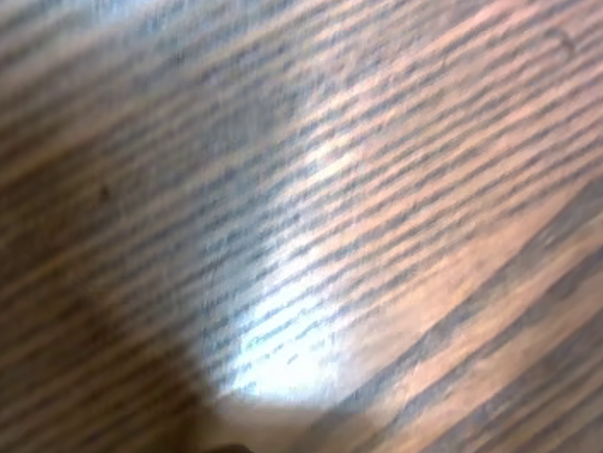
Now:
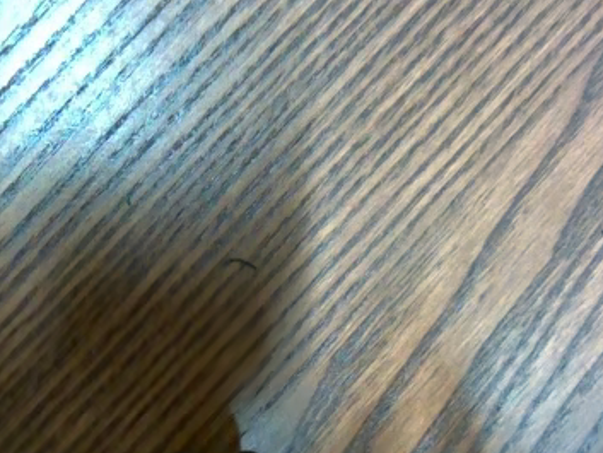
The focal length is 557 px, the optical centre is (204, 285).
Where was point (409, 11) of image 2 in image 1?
out of view
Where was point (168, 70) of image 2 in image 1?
out of view
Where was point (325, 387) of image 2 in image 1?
[566, 212]
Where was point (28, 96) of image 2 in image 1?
out of view
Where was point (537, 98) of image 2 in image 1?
out of view
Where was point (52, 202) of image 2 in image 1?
out of view
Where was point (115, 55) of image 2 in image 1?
out of view
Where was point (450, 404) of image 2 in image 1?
out of view
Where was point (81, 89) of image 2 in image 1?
out of view
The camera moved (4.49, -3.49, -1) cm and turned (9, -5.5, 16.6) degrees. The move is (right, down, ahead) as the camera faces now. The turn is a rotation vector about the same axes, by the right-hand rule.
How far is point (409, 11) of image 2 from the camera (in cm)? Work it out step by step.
Match in image 1: out of view, so can't triangulate
Depth by eye ~ 9.4 cm
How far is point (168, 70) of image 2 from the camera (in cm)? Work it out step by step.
Match in image 1: out of view, so can't triangulate
Depth by eye ~ 8.9 cm
